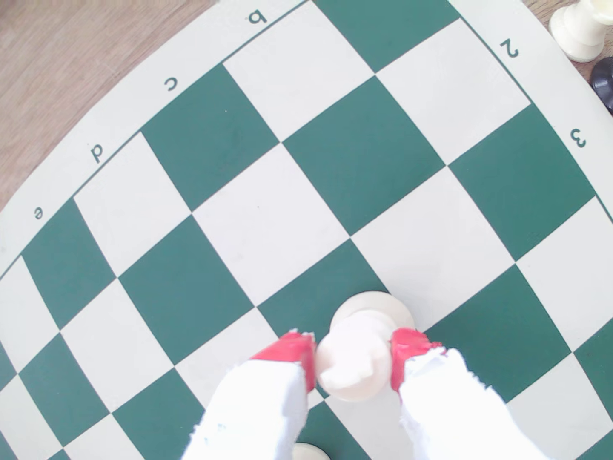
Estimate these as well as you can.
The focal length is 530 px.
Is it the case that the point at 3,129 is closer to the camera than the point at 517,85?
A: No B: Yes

A: No

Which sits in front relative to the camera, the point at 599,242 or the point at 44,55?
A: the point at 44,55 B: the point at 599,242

B: the point at 599,242

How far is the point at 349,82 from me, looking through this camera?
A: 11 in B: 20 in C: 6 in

C: 6 in

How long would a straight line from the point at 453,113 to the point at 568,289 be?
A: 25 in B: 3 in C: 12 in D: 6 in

B: 3 in

